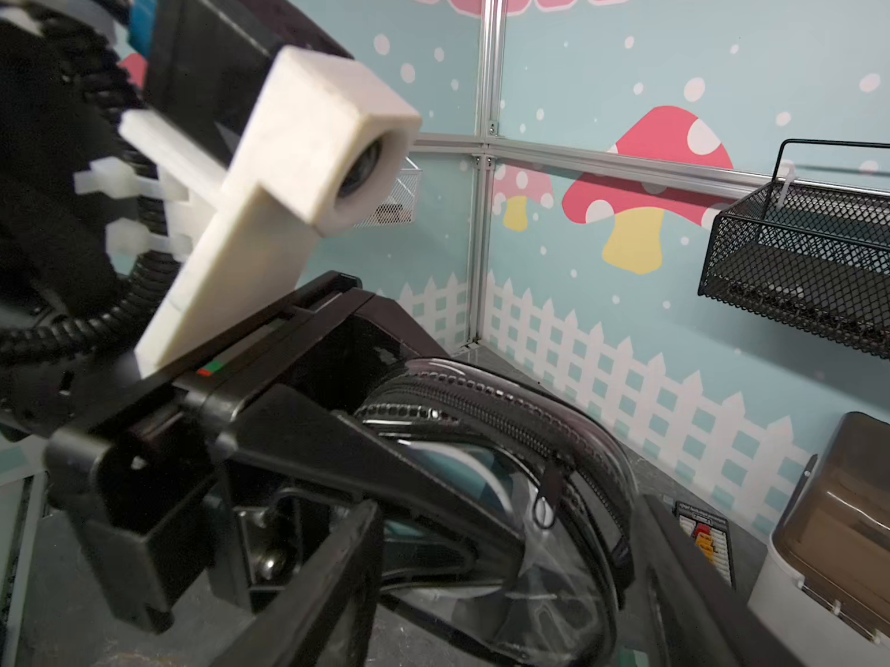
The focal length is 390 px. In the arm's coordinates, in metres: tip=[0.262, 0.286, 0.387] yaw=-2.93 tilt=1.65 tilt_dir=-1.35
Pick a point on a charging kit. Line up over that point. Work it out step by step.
Charging kit: pixel (424, 550)
Spot straight below the gripper: (501, 551)
Error right in the image: about -0.020 m
Error up in the image: about 0.004 m
Image right, in the arm's axes = (cos(yaw), sin(yaw)) = (cos(-2.93), sin(-2.93)) = (-0.978, -0.210)
Image up, in the arm's axes = (-sin(yaw), cos(yaw)) = (0.210, -0.978)
Move = error right * image right + error up * image up = -0.020 * (-0.978, -0.210) + 0.004 * (0.210, -0.978) = (0.020, 0.000) m
New position = tip + move = (0.262, 0.286) + (0.020, 0.000) = (0.282, 0.286) m
Distance to move = sqrt(0.020^2 + 0.000^2) = 0.02000 m
Lined up to begin with (within 0.02 m)? 0.02000 >= 0.02, so no
